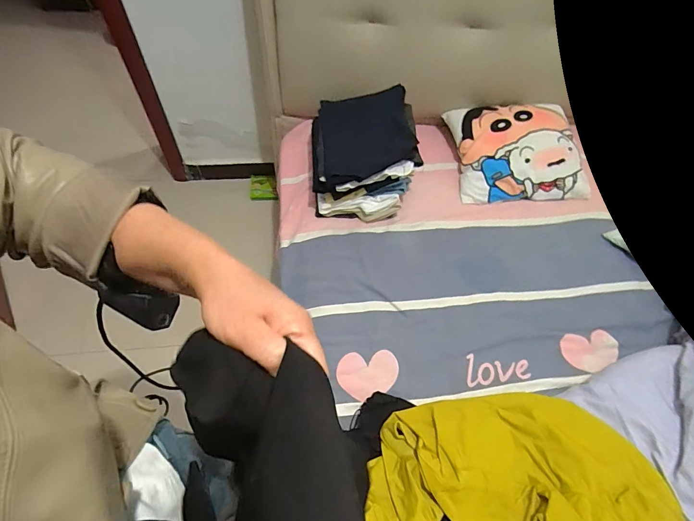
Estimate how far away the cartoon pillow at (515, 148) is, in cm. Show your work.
Opposite edges: (442, 115), (589, 196)
Real size ≈ 54.4 cm
Apparent size = sqrt((589 - 442)^2 + (196 - 115)^2) = 168 px
Focal length ≈ 380 px
Depth = focal length * real size / apparent size = 380 * 54.4 / 168 = 123.0 cm
